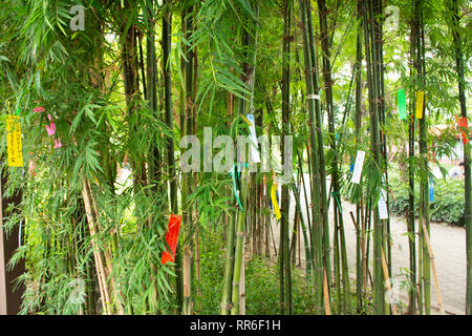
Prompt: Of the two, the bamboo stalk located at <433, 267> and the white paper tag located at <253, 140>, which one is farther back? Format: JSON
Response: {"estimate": "bamboo stalk"}

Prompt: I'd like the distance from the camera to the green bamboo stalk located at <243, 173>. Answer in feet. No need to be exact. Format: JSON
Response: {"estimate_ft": 5}

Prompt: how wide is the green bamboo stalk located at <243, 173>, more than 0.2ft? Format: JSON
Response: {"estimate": false}

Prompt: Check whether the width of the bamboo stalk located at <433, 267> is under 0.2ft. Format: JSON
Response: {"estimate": true}

